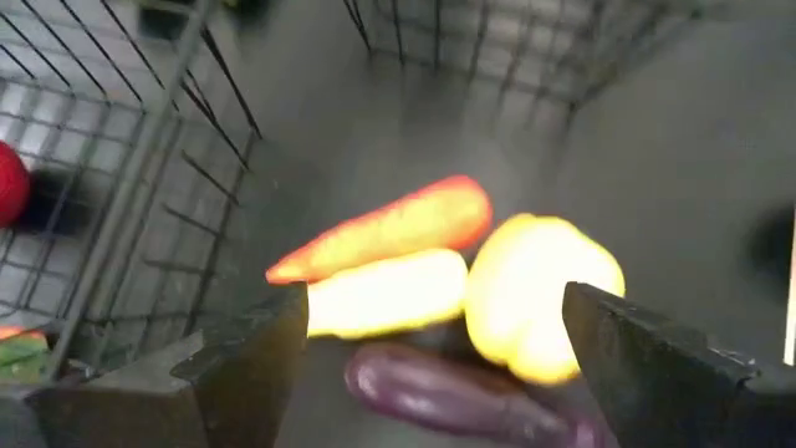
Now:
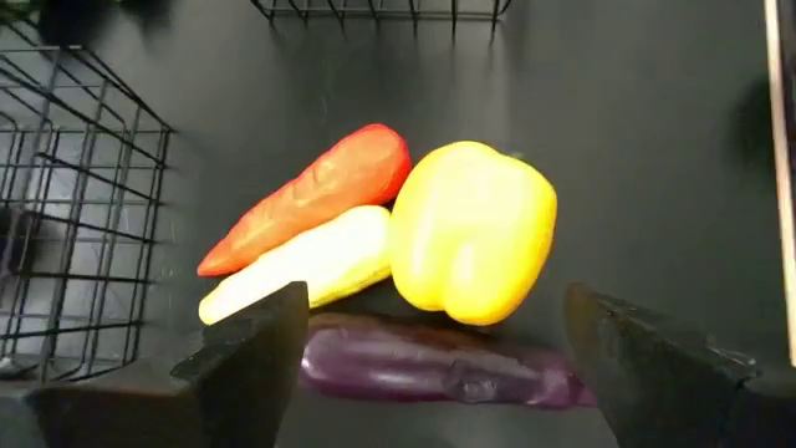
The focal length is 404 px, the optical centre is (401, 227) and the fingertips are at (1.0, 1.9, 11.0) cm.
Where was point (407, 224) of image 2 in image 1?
[487, 278]
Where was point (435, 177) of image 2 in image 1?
[525, 245]
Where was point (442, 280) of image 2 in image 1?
[516, 339]
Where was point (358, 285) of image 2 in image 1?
[429, 323]
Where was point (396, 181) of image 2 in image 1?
[477, 233]
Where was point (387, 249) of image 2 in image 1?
[464, 297]
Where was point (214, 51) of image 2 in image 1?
[309, 69]
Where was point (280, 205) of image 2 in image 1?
[363, 231]
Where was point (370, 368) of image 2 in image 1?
[424, 398]
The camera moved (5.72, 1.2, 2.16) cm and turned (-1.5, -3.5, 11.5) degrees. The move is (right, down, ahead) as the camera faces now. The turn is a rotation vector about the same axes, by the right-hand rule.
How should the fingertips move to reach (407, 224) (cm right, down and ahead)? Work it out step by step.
Same point in image 1: (487, 278)
Lens distortion: small
Corrected for the turn = (487, 278) rotated by (1.5, 3.5, -11.5) degrees = (520, 247)
Disparity in x = 520 − 407 = 113 px
Pixels from centre = 520 − 401 = 119 px
Depth = (focal length × move right − pixels from centre × move ahead) ÷ disparity = (404 × 5.72 − 119 × 2.16) ÷ 113 = (2310.88 − 257.04) ÷ 113 = 2053.84 ÷ 113 = 18.2 cm
Right of the camera = (x − centre x) × depth ÷ focal length = (407 − 401) × 18.2 ÷ 404 = 0.3 cm
Down from the camera = (y − centre y) × depth ÷ focal length = (224 − 227) × 18.2 ÷ 404 = -0.1 cm
From the fingertips = (right, down, depth) − fingertips = (0.3, -0.1, 18.2) − (1.0, 1.9, 11.0) = (-0.7, -2.0, 7.2) cm
Between the fingers? no
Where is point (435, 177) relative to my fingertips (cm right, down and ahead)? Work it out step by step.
Same point in image 1: (525, 245)
Lens distortion: small
Corrected for the turn = (525, 245) rotated by (1.5, 3.5, -11.5) degrees = (552, 207)
Disparity in x = 552 − 435 = 117 px
Pixels from centre = 552 − 401 = 151 px
Depth = (focal length × move right − pixels from centre × move ahead) ÷ disparity = (404 × 5.72 − 151 × 2.16) ÷ 117 = (2310.88 − 326.16) ÷ 117 = 1984.72 ÷ 117 = 17.0 cm
Right of the camera = (x − centre x) × depth ÷ focal length = (435 − 401) × 17.0 ÷ 404 = 1.4 cm
Down from the camera = (y − centre y) × depth ÷ focal length = (177 − 227) × 17.0 ÷ 404 = -2.1 cm
From the fingertips = (right, down, depth) − fingertips = (1.4, -2.1, 17.0) − (1.0, 1.9, 11.0) = (0.4, -4.0, 6.0) cm
Between the fingers? no
